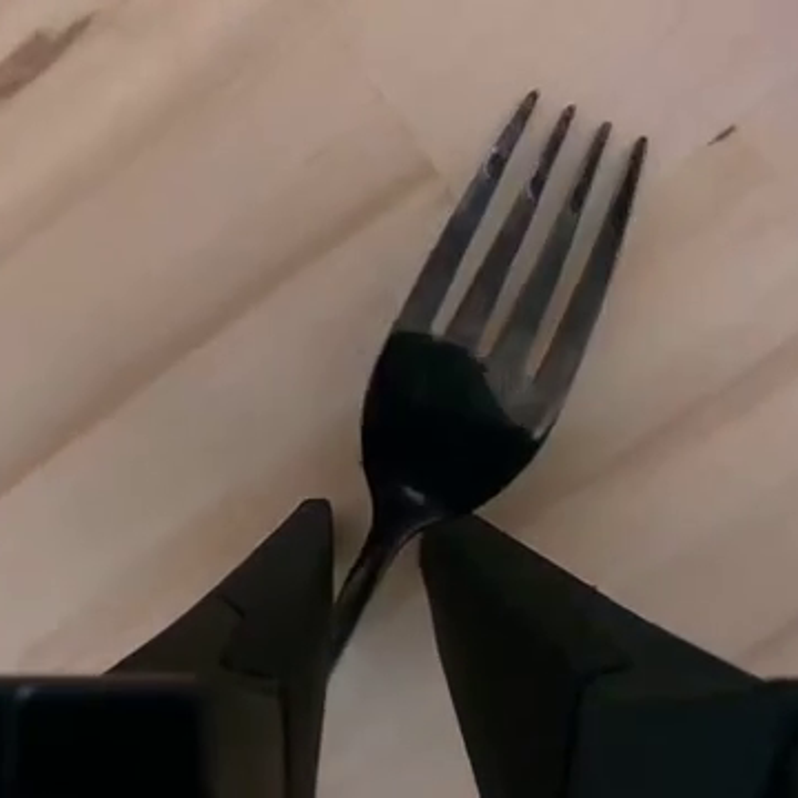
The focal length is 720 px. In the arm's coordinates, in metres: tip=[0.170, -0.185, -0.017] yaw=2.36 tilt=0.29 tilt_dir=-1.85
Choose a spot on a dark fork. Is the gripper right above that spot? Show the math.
Dark fork: pixel (462, 406)
Spot straight below the gripper: (389, 523)
Gap right in the picture ~ 0.010 m
Gap up in the picture ~ 0.020 m
Picture right, in the arm's axes = (cos(yaw), sin(yaw)) = (cos(2.36), sin(2.36)) = (-0.710, 0.704)
Picture up, in the arm's axes = (-sin(yaw), cos(yaw)) = (-0.704, -0.710)
Move = gap right * picture right + gap up * picture up = 0.010 * (-0.710, 0.704) + 0.020 * (-0.704, -0.710) = (-0.021, -0.007) m
Target = tip + move = (0.170, -0.185) + (-0.021, -0.007) = (0.149, -0.192) m
Distance to move = sqrt((-0.021)**2 + (-0.007)**2) = 0.022 m
Lined up (within 0.02 m)? 0.022 >= 0.02, so no
